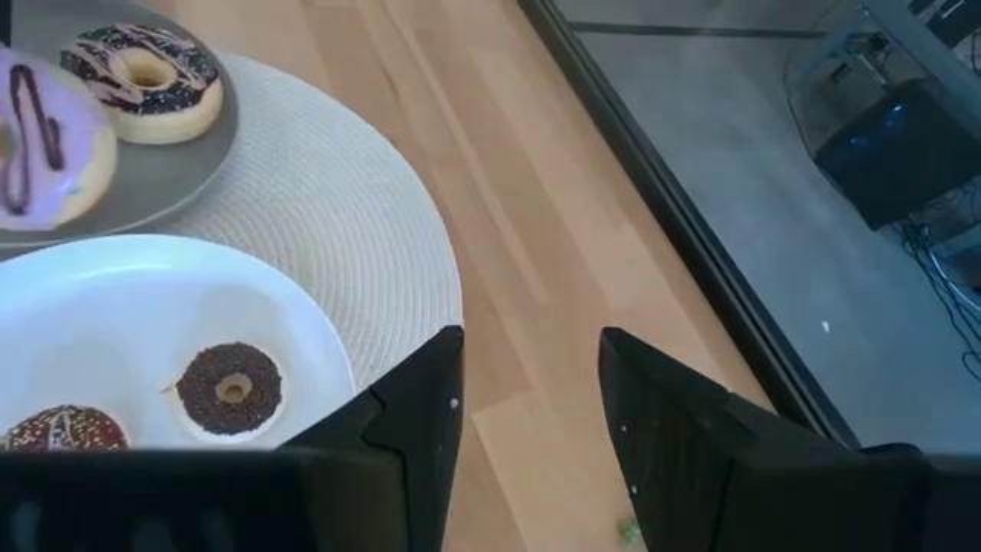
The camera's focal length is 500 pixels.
Along the gripper's pointing direction, the grey plate at pixel (164,174) lies ahead of the fingertips by 19.6 cm.
The forward distance from the fingertips along the tool axis to the white plate at pixel (120,304) is 13.5 cm.
According to the wrist camera, the grey plate at pixel (164,174) sits relative to the claw's center line at 0.7 cm up.
From the current fingertip position, the chocolate donut at pixel (230,385) is reached by moving 13.5 cm left, 8.0 cm down and 10.9 cm forward.
Relative to the end effector, the white plate at pixel (120,304) falls on the left.
To be in line with the grey plate at pixel (164,174), the fingertips should slide 20.1 cm left.
